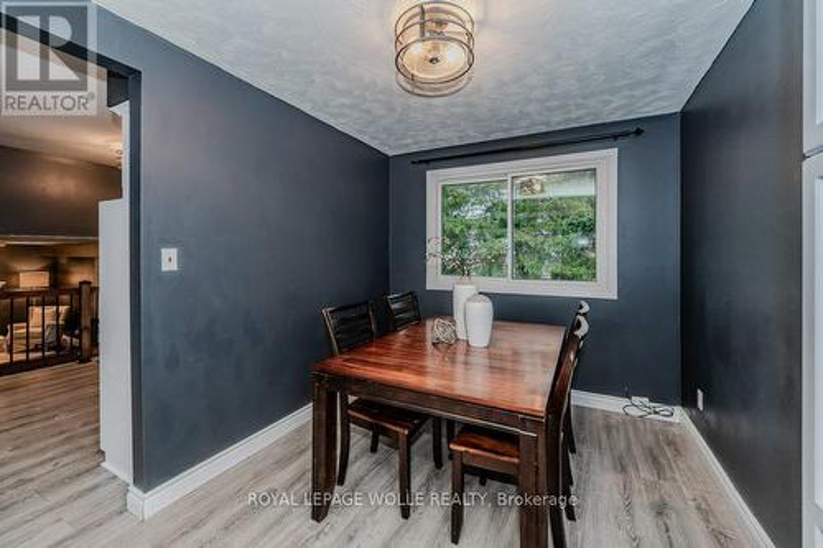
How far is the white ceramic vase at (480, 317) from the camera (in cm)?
205.5
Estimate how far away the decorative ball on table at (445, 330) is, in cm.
213.9
